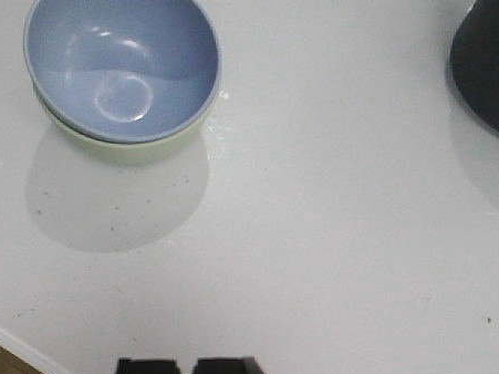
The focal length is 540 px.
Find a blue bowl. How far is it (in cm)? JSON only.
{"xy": [125, 71], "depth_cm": 43.0}
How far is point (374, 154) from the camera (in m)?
0.44
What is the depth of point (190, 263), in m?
0.39
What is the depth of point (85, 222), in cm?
40.2
